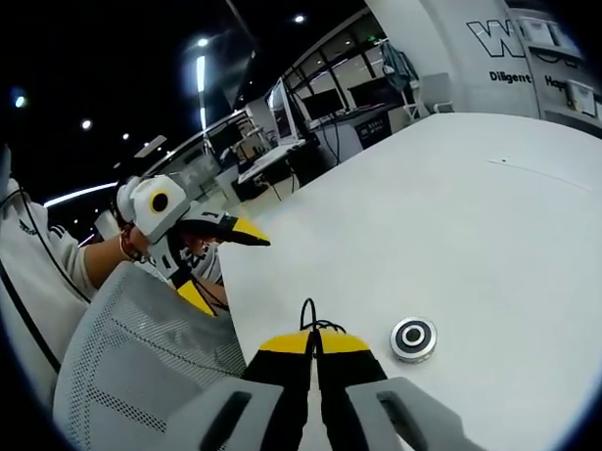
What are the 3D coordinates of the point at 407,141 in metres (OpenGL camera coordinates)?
(0.352, 0.284, -0.585)

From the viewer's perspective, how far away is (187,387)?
146mm

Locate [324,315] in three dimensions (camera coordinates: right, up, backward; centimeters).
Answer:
(2.6, -10.3, -22.0)

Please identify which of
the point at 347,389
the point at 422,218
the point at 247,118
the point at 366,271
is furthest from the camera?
the point at 247,118

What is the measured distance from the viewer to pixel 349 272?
0.850 ft

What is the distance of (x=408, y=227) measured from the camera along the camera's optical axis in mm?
272

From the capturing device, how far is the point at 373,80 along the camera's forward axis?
250.3cm

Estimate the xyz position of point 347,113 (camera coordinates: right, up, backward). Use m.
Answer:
(0.568, 1.385, -2.252)

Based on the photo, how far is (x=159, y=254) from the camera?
0.21 metres

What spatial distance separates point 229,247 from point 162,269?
1.022 feet

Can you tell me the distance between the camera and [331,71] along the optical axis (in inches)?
133.04

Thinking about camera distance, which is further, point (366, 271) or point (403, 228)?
point (403, 228)

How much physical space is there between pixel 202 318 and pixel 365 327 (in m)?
0.23

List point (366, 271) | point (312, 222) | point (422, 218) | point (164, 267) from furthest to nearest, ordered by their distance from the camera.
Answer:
point (312, 222) > point (422, 218) > point (366, 271) > point (164, 267)

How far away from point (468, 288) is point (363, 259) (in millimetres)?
143

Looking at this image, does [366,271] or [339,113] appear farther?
[339,113]

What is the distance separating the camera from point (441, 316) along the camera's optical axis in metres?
0.15

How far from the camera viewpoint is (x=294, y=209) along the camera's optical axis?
0.51m

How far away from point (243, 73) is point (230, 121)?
17.767ft

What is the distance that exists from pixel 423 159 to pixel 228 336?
54.3 centimetres

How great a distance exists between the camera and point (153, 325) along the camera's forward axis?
185 mm

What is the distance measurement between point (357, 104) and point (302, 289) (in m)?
3.59
